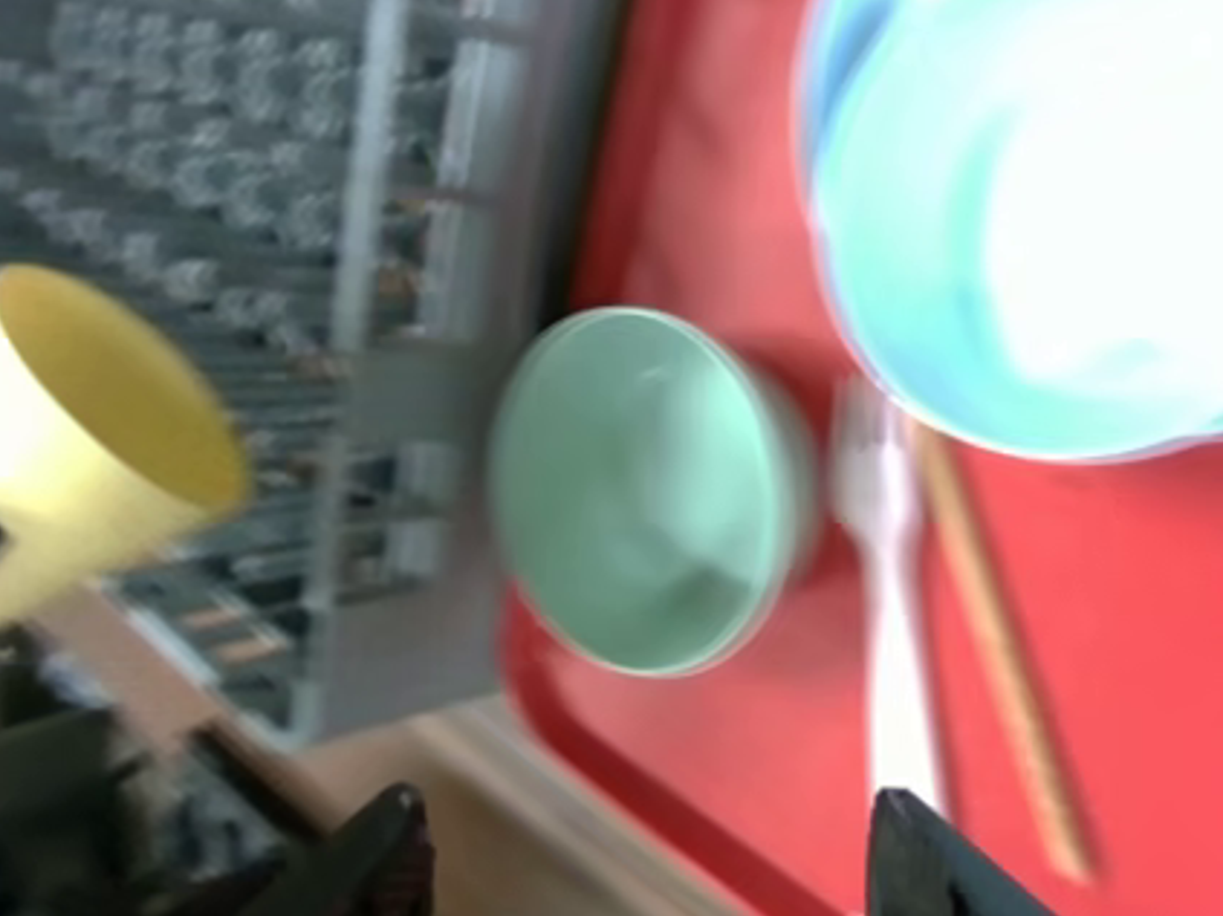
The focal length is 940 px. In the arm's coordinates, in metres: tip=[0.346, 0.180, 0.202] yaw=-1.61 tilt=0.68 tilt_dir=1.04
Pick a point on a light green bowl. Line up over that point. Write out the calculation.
Light green bowl: pixel (651, 504)
Where the gripper would land: (1082, 536)
Offset right in the image ≈ -0.151 m
Offset up in the image ≈ -0.005 m, ignoring height (the point only appears above the landing spot because of the viewpoint)
Image right, in the arm's axes = (cos(yaw), sin(yaw)) = (cos(-1.61), sin(-1.61)) = (-0.039, -0.999)
Image up, in the arm's axes = (-sin(yaw), cos(yaw)) = (0.999, -0.039)
Move = offset right × image right + offset up × image up = -0.151 × (-0.039, -0.999) + (-0.005) × (0.999, -0.039) = (0.001, 0.151) m
New position = tip + move = (0.346, 0.180) + (0.001, 0.151) = (0.347, 0.331) m
Distance to move = √(0.001² + 0.151²) = 0.151 m
Already lined up (within 0.02 m)? 0.151 ≥ 0.02, so no
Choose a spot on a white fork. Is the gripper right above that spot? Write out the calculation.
White fork: pixel (871, 449)
Where the gripper would land: (1082, 536)
Offset right in the image ≈ -0.062 m
Offset up in the image ≈ 0.022 m
Image right, in the arm's axes = (cos(yaw), sin(yaw)) = (cos(-1.61), sin(-1.61)) = (-0.039, -0.999)
Image up, in the arm's axes = (-sin(yaw), cos(yaw)) = (0.999, -0.039)
Move = offset right × image right + offset up × image up = -0.062 × (-0.039, -0.999) + 0.022 × (0.999, -0.039) = (0.024, 0.061) m
New position = tip + move = (0.346, 0.180) + (0.024, 0.061) = (0.370, 0.241) m
Distance to move = √(0.024² + 0.061²) = 0.066 m
Lined up (within 0.02 m)? 0.066 ≥ 0.02, so no
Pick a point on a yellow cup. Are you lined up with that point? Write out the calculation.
Yellow cup: pixel (56, 420)
Where the gripper would land: (1082, 536)
Offset right in the image ≈ -0.197 m
Offset up in the image ≈ 0.033 m
Image right, in the arm's axes = (cos(yaw), sin(yaw)) = (cos(-1.61), sin(-1.61)) = (-0.039, -0.999)
Image up, in the arm's axes = (-sin(yaw), cos(yaw)) = (0.999, -0.039)
Move = offset right × image right + offset up × image up = -0.197 × (-0.039, -0.999) + 0.033 × (0.999, -0.039) = (0.041, 0.196) m
New position = tip + move = (0.346, 0.180) + (0.041, 0.196) = (0.387, 0.376) m
Distance to move = √(0.041² + 0.196²) = 0.200 m
Lined up (within 0.02 m)? 0.200 ≥ 0.02, so no
